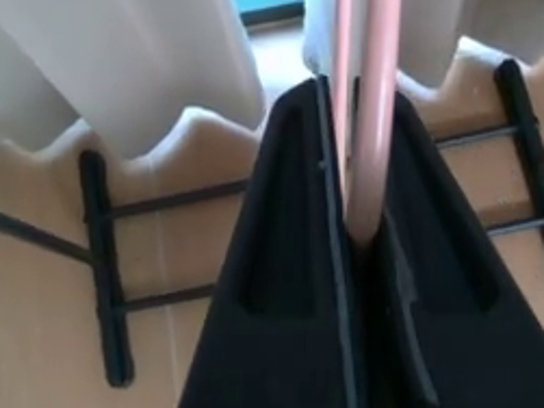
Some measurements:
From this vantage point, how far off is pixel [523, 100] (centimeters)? 119.8 centimeters
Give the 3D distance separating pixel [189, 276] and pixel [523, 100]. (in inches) 25.3 inches
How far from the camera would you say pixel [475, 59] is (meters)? 1.242 meters
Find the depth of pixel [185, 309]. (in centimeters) 121.1 centimeters
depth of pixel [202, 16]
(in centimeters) 86.1 centimeters
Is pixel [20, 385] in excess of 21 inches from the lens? Yep
